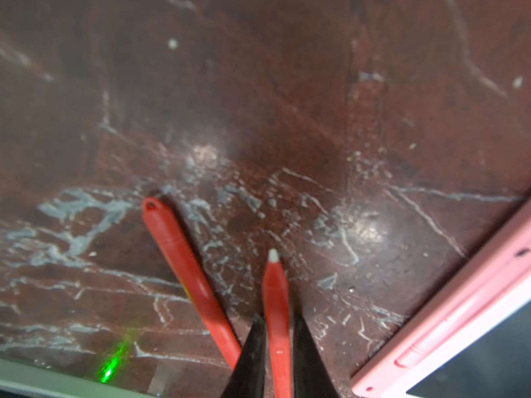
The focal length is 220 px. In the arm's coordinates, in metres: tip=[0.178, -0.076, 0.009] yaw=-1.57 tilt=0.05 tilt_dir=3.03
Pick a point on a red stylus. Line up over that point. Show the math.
Red stylus: pixel (166, 231)
Where the gripper would land: (277, 324)
Offset right in the picture ≈ -0.035 m
Offset up in the picture ≈ 0.049 m
Picture right, in the arm's axes = (cos(yaw), sin(yaw)) = (cos(-1.57), sin(-1.57)) = (0.001, -1.000)
Picture up, in the arm's axes = (-sin(yaw), cos(yaw)) = (1.000, 0.001)
Move = offset right · picture right + offset up · picture up = -0.035 · (0.001, -1.000) + 0.049 · (1.000, 0.001) = (0.049, 0.035) m
Goal = tip + move = (0.178, -0.076) + (0.049, 0.035) = (0.227, -0.041) m
Distance to move = √(0.049² + 0.035²) = 0.060 m
Lined up before the move (within 0.02 m)? 0.060 ≥ 0.02, so no
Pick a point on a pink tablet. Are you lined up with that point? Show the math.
Pink tablet: pixel (502, 335)
Where the gripper would land: (277, 324)
Offset right in the picture ≈ 0.087 m
Offset up in the picture ≈ 0.004 m
Picture right, in the arm's axes = (cos(yaw), sin(yaw)) = (cos(-1.57), sin(-1.57)) = (0.001, -1.000)
Picture up, in the arm's axes = (-sin(yaw), cos(yaw)) = (1.000, 0.001)
Move = offset right · picture right + offset up · picture up = 0.087 · (0.001, -1.000) + 0.004 · (1.000, 0.001) = (0.004, -0.087) m
Goal = tip + move = (0.178, -0.076) + (0.004, -0.087) = (0.182, -0.163) m
Distance to move = √(0.004² + (-0.087)²) = 0.087 m
Lined up (within 0.02 m)? 0.087 ≥ 0.02, so no
